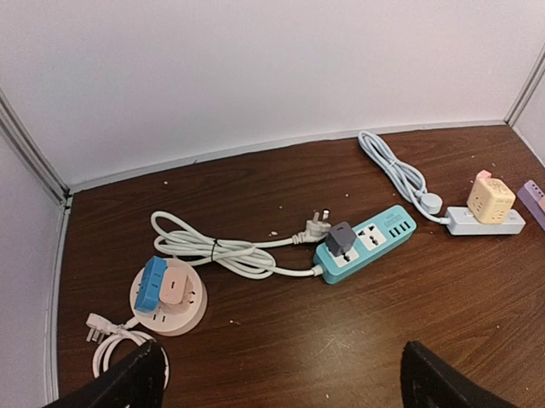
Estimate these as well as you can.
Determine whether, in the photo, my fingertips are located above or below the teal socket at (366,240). below
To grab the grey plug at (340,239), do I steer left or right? right
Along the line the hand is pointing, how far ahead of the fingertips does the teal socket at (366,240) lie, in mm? 268 mm
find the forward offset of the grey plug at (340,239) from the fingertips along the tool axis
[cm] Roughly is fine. 24 cm
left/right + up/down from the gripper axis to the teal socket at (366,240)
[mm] right 115 mm and down 105 mm
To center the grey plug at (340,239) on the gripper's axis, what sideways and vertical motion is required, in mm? right 70 mm and down 84 mm
